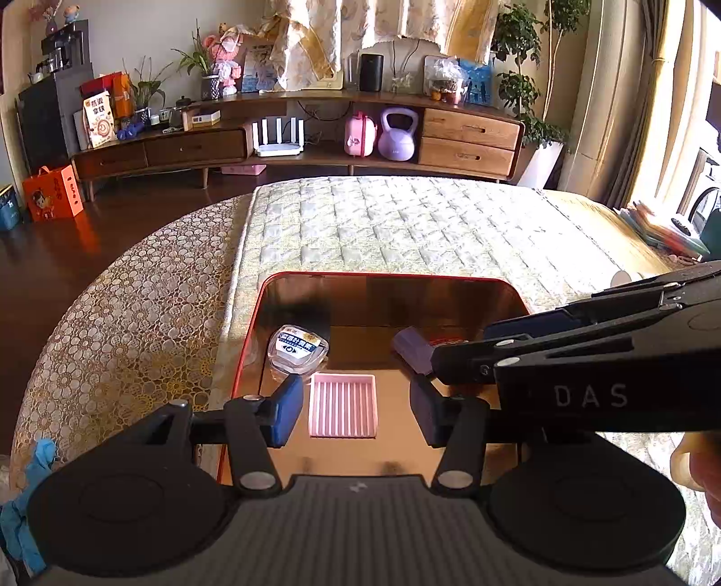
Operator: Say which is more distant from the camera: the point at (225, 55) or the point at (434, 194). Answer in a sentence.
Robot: Of the point at (225, 55) and the point at (434, 194), the camera is farther from the point at (225, 55).
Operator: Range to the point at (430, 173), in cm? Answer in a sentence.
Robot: The estimated depth of the point at (430, 173) from the camera is 161 cm.
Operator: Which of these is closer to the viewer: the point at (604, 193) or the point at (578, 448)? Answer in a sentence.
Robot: Of the point at (604, 193) and the point at (578, 448), the shallower in depth is the point at (578, 448).
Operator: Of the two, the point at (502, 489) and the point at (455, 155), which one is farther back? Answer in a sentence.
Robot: Comparing the point at (455, 155) and the point at (502, 489), the more distant object is the point at (455, 155).
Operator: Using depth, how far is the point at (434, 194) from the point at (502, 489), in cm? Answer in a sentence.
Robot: The actual distance between the point at (434, 194) and the point at (502, 489) is close to 49 cm.
